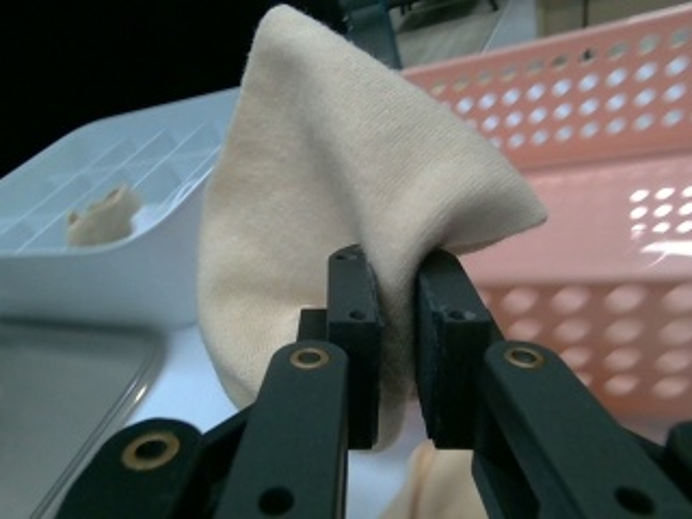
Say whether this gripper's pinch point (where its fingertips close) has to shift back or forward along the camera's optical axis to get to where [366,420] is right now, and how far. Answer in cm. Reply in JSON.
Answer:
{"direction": "back", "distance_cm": 3.4}

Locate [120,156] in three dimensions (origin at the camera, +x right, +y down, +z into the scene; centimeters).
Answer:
(-24.8, -11.3, 51.6)

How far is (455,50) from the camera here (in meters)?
2.56

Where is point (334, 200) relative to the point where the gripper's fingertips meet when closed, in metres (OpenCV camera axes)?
(-0.013, -0.023, 0.004)

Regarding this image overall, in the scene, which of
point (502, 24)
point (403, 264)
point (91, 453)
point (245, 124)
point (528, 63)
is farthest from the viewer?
point (502, 24)

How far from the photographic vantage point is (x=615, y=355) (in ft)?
0.53

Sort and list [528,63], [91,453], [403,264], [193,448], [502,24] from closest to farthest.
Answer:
[193,448] < [403,264] < [91,453] < [528,63] < [502,24]

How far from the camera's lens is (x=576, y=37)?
0.900ft

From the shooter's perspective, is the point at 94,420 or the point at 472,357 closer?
the point at 472,357

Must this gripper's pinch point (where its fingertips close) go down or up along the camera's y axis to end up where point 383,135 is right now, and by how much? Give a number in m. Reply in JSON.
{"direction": "up", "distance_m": 0.035}

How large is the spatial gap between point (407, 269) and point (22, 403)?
32.7cm

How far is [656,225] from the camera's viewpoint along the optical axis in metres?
0.25

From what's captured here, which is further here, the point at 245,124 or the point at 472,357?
the point at 245,124

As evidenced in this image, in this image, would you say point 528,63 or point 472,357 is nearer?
point 472,357

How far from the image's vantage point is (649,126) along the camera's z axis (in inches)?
11.32

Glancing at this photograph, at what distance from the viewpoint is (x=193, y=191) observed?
298 millimetres

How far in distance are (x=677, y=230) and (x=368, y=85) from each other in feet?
0.73

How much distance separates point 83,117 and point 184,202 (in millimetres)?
1160

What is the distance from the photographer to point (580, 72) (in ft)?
0.93

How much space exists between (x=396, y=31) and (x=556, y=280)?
351.1 cm

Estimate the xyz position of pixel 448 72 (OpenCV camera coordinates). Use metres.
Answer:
(0.069, -0.125, 0.312)

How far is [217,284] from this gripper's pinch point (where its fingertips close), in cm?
4.6

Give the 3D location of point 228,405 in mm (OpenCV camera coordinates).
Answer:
(-64, 79, 253)

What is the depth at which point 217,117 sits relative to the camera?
473 millimetres

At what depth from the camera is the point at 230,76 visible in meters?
1.51

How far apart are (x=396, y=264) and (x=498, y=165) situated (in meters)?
0.03
